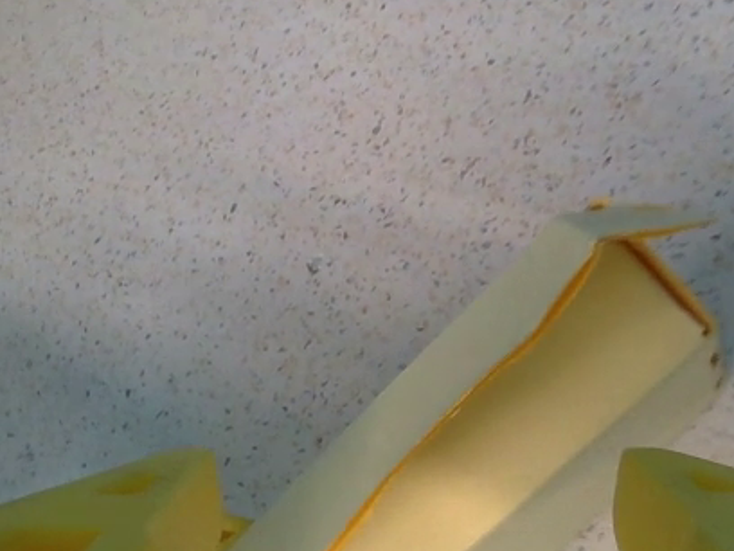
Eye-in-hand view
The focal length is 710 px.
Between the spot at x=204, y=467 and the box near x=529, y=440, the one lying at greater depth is the box near x=529, y=440.
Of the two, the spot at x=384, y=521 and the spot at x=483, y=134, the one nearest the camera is the spot at x=384, y=521.
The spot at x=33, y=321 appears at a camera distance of 0.411 m.
